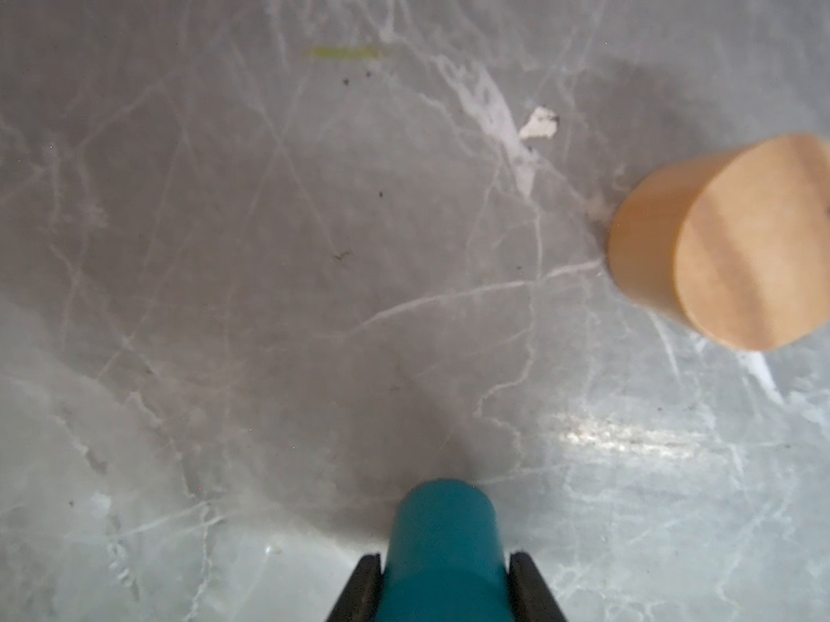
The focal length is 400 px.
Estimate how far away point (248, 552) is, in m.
0.12
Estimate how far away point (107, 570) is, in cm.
12.2
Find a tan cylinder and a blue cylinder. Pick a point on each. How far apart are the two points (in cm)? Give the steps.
Tan cylinder: pixel (742, 235), depth: about 6.1 cm
Blue cylinder: pixel (445, 621), depth: about 8.2 cm
Offset in the image plane: about 8.2 cm
Depth offset = 8.2 - 6.1 = 2.1 cm
Distance = sqrt(offset in the image plane^2 + depth offset^2) = sqrt(8.2^2 + 2.1^2) = 8.5 cm
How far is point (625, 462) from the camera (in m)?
0.10
